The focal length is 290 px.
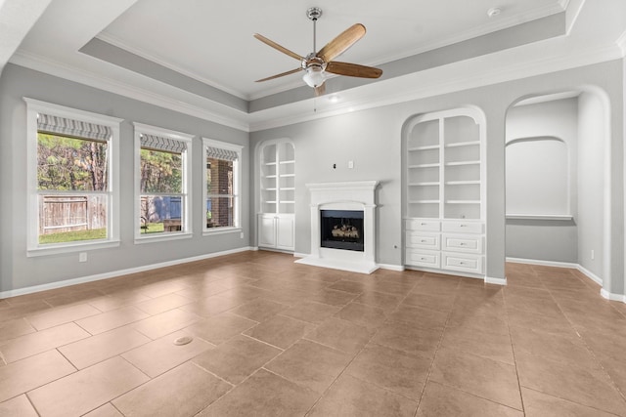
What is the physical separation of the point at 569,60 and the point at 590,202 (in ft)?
7.07

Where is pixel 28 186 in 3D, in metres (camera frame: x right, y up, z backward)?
(-3.61, 0.29, -3.65)

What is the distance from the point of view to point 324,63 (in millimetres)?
3021

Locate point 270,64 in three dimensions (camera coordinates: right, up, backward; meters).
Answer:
(-0.67, 2.28, -4.56)

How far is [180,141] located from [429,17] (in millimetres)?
4455

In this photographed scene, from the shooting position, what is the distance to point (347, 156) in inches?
215

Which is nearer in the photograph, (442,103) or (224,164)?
(442,103)

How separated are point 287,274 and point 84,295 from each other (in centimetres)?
264

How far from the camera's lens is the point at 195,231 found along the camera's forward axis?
5.66 meters

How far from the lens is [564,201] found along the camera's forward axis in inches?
199

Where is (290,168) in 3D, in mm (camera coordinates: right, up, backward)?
(-538, 939, -6734)

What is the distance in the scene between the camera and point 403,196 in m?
4.93

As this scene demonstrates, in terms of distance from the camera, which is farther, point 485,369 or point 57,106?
point 57,106

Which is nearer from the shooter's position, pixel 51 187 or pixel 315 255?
pixel 51 187

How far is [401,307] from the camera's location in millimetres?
3221

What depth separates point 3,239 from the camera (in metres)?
3.48

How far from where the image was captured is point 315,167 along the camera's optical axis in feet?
19.3

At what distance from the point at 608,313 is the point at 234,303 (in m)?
4.01

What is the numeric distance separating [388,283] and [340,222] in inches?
70.6

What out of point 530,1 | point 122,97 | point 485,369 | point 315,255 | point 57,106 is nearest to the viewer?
point 485,369

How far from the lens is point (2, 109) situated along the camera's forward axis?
347cm

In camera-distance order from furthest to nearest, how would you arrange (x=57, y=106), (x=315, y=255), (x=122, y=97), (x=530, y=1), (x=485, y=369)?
(x=315, y=255), (x=122, y=97), (x=57, y=106), (x=530, y=1), (x=485, y=369)

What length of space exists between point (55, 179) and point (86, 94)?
129cm
